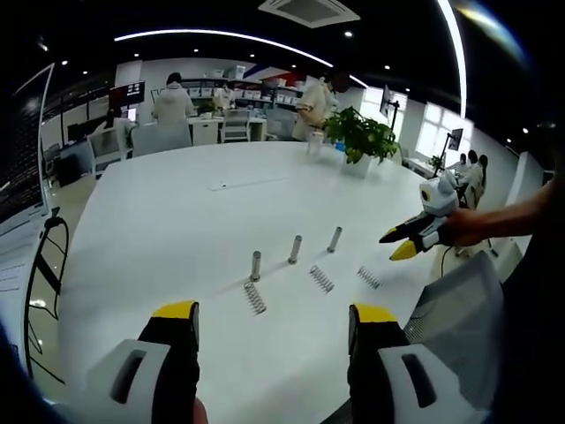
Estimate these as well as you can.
In terms of depth, which comes first from the camera: the spot at <252, 77> or the pins at <294, 248>? pins at <294, 248>
I want to know how far the spot at <365, 106> is from the camera. (in centimeters) No need to be exact. Number only. 470
Which is farther from the spot the photo was taken from, the spot at <207, 179> or the spot at <336, 298>? spot at <207, 179>
Please determine how far apart the pins at <294, 248> and the spot at <252, 77> are. (in centimeters) No need to be exact. Number only. 616
Based on this photo, what's the distance between the spot at <207, 179> and the spot at <214, 316> in centimeters? No need to be exact. Number only. 48
So how far away from us is the spot at <328, 340> in this picture in centimeters? No need to be exact. Number only. 22
